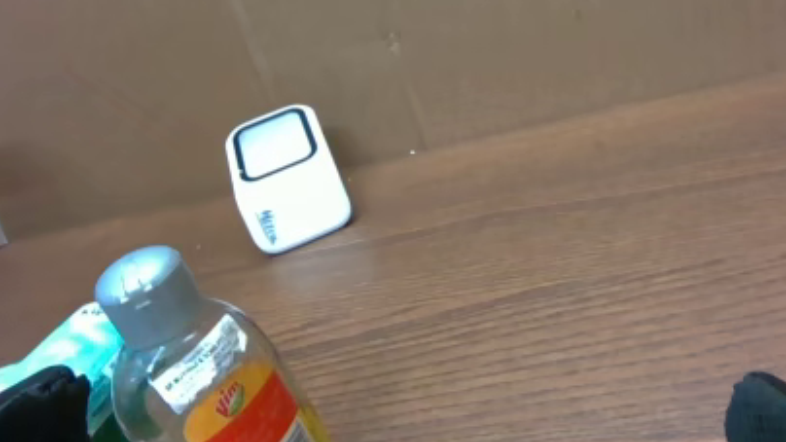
**Which side of the fingers is the bottle near column 218, row 415 on, and how far over?
Options: 76 mm left | 76 mm right**
76 mm left

**After going 180 mm forward, am I still short of the bottle near column 218, row 415?
Options: Yes | No**
No

